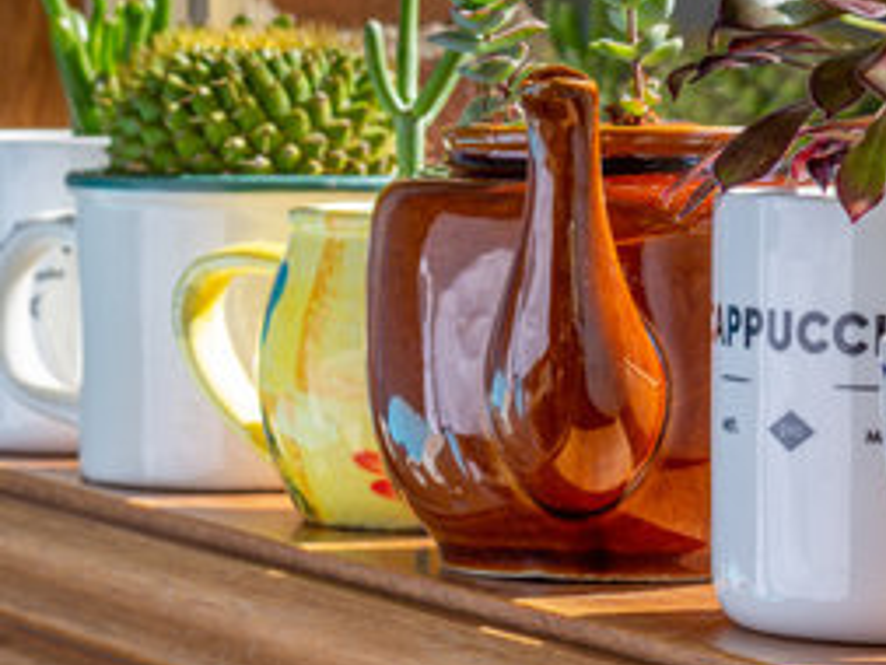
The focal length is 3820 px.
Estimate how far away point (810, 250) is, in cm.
83.5
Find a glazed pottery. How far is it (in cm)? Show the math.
Location: (551, 348)
Edges: (541, 75), (558, 575)
Size in pixels = √((558 - 541)² + (575 - 75)²) = 500 px
Real size ≈ 12.1 cm
Depth = focal length × real size / size in pixels = 3820 × 12.1 / 500 = 92.4 cm
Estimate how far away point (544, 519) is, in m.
0.914
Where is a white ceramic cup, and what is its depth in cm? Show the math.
Location: (821, 407)
Edges: (807, 635), (835, 201)
Size in pixels = √((835 - 807)² + (635 - 201)²) = 435 px
Real size ≈ 9.5 cm
Depth = focal length × real size / size in pixels = 3820 × 9.5 / 435 = 83.4 cm
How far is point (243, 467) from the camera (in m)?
1.096
